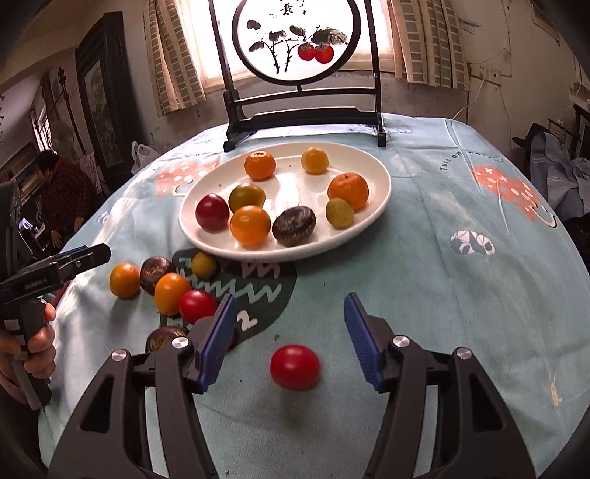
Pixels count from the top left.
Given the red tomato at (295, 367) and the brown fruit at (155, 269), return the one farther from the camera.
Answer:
brown fruit
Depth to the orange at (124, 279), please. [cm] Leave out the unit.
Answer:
19.1
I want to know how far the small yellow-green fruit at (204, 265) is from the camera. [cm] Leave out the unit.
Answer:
20.2
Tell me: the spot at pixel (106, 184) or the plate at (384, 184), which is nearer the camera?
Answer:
plate at (384, 184)
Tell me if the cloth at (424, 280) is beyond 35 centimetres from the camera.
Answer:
no
